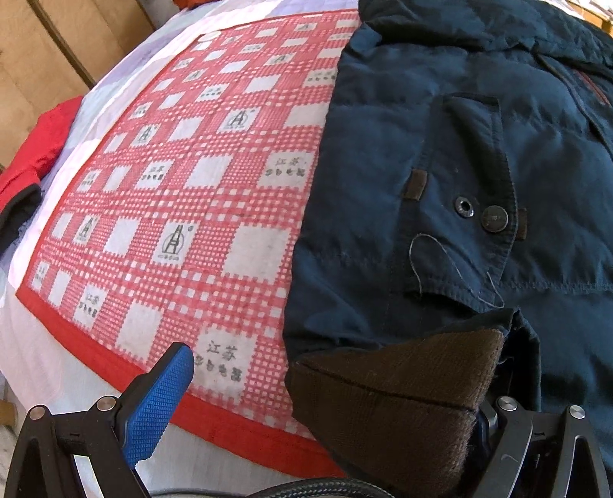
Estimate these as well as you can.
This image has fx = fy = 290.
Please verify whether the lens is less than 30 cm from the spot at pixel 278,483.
Yep.

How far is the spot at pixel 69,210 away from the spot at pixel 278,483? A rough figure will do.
40 cm.

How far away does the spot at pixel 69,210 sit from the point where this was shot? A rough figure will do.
29 cm.

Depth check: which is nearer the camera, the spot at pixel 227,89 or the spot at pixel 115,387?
The spot at pixel 115,387.

